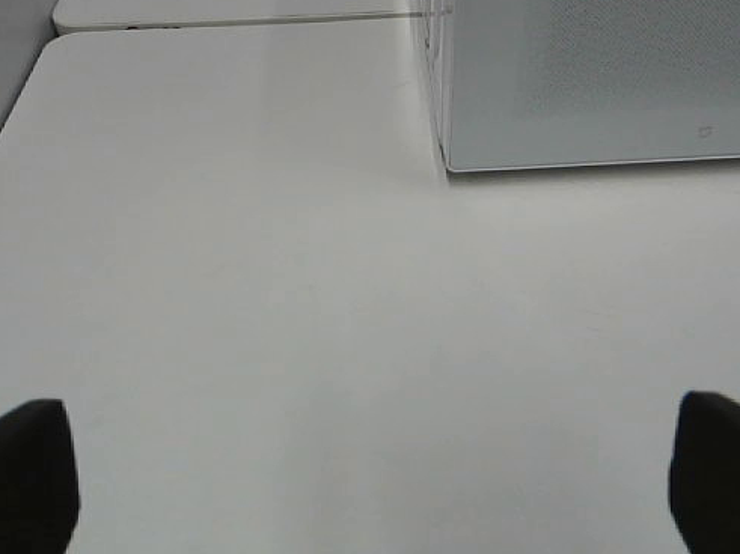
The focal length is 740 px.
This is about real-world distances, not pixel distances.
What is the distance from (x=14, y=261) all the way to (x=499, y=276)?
323 mm

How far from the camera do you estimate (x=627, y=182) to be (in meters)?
0.522

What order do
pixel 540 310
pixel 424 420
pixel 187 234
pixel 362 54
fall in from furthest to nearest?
pixel 362 54
pixel 187 234
pixel 540 310
pixel 424 420

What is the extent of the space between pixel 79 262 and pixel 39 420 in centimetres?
42.0

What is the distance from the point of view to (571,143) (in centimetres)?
50.4

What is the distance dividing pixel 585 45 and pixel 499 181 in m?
0.116

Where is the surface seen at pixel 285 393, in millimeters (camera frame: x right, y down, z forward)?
(-48, 66, 426)

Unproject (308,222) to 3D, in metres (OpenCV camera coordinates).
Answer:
(-0.043, -0.038, 0.515)

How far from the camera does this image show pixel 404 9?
0.690 m

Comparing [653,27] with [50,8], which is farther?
[50,8]

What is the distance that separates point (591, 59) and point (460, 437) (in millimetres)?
243

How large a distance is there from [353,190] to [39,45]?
1.187 feet

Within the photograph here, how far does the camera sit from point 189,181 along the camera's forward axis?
550 mm

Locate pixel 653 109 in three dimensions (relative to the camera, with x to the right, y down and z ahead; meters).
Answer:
(0.185, -0.110, 0.483)

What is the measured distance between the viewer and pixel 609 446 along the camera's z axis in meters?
0.394

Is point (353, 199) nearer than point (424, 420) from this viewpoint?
No

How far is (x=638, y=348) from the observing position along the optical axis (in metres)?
0.432

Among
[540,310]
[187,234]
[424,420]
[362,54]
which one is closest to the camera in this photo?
[424,420]

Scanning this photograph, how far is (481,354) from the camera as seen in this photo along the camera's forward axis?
0.436 m

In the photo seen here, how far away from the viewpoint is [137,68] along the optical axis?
0.650 meters

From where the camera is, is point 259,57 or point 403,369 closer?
point 403,369

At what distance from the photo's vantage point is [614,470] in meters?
0.385

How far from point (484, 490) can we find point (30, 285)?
316 millimetres
